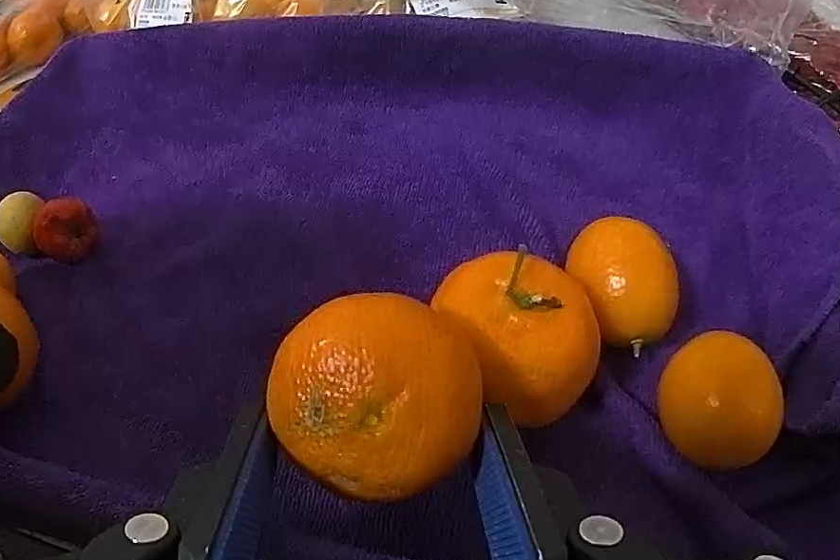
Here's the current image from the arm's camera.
Question: Would moving the oval orange fruit at column 719, row 389 a bit to the left, as the camera sees it, bring it sideways closer to the large orange at column 375, row 394?
Answer: Yes

Question: If a reach ended at the large orange at column 375, row 394 instead of the oval orange fruit at column 719, row 389, which way must the arm go to fix it, left or right?
Answer: Right

